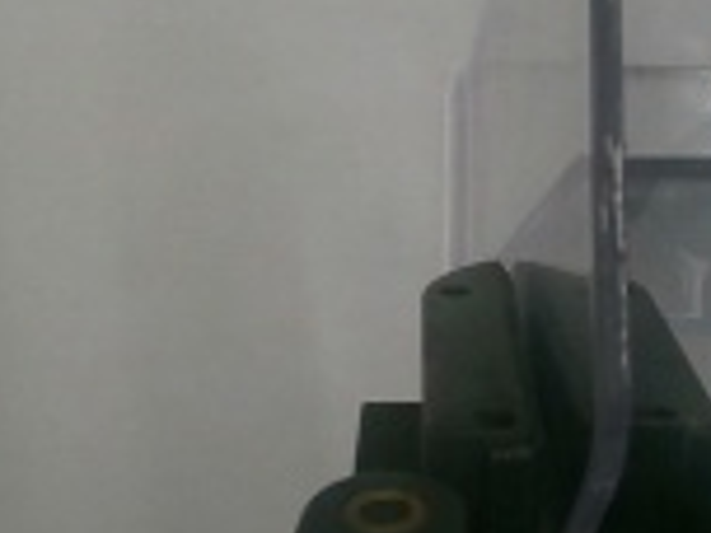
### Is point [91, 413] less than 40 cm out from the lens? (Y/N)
Y

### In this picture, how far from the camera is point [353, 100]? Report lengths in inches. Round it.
7 in

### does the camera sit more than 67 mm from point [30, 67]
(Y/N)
Y

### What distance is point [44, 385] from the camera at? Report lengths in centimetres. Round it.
16 cm

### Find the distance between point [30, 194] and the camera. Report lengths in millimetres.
163 mm

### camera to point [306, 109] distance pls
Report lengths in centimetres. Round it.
17 cm

